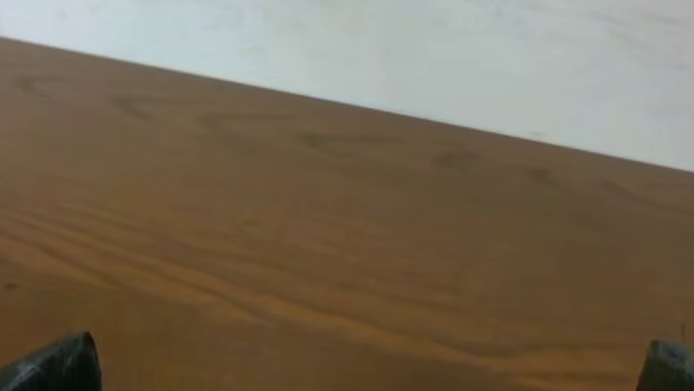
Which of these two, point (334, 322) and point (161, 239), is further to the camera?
point (161, 239)

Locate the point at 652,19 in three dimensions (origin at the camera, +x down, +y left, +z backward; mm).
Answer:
(-165, -286, -496)

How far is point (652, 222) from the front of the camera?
18.72 inches

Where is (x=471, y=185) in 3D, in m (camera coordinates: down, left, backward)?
(-0.009, -0.113, -0.494)

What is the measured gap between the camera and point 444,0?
1.721 feet

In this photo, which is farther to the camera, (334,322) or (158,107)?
(158,107)

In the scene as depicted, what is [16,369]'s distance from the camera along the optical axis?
3.13 inches

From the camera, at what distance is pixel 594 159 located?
1.870 feet

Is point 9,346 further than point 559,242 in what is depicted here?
No

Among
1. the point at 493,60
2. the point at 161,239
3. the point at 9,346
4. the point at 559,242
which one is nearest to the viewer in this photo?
the point at 9,346

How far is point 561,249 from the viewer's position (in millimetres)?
425

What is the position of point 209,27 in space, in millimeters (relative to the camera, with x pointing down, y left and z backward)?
(-180, 147, -591)

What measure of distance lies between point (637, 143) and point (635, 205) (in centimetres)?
9.4

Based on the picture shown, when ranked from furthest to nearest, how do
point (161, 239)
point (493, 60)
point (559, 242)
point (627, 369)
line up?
point (493, 60) > point (559, 242) > point (161, 239) > point (627, 369)

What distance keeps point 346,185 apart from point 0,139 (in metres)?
0.292

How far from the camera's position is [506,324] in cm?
35.0

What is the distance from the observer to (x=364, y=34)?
0.557 metres

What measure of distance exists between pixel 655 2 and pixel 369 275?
0.373 m

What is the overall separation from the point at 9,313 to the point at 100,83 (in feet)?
1.103

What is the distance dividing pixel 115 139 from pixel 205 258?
184 mm

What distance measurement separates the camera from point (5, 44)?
0.648 m

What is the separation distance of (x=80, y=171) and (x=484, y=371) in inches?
13.33

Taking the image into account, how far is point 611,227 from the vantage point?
0.460m
